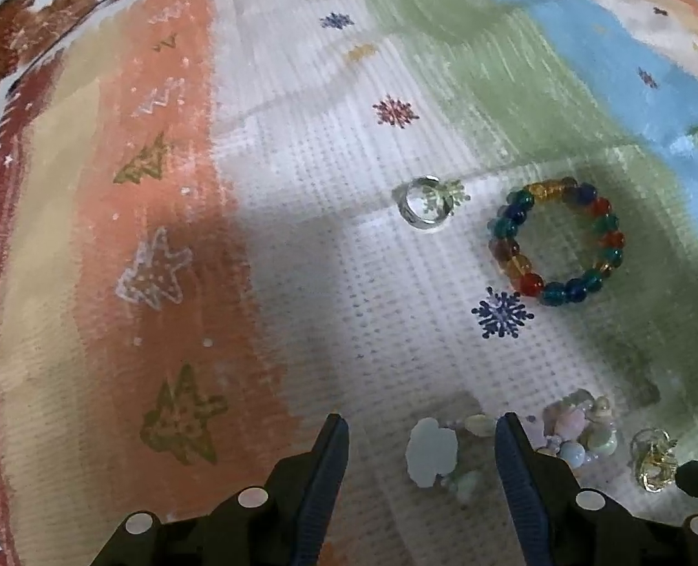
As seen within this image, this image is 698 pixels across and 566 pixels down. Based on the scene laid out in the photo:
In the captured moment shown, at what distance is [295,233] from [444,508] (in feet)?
0.40

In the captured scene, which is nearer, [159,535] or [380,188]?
[159,535]

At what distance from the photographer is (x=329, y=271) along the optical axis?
15.8 cm

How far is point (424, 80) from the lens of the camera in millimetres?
202

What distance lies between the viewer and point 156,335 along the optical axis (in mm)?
155

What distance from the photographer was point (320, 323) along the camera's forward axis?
0.15m

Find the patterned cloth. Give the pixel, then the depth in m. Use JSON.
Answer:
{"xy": [156, 290], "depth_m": 0.163}

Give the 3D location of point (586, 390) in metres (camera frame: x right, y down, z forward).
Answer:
(0.089, 0.040, 0.127)

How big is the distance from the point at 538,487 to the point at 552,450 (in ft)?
0.18

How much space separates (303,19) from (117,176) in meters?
0.17

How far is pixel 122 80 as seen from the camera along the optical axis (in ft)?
0.80

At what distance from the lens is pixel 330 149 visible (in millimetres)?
184

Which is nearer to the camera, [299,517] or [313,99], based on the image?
[299,517]

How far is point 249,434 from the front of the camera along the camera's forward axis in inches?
5.30

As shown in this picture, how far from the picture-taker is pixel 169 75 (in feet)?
0.76

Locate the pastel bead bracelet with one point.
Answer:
[576, 438]

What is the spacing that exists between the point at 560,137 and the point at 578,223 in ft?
0.18

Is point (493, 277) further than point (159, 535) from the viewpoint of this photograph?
Yes

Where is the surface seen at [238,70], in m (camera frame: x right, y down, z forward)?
(-0.075, -0.135, 0.221)
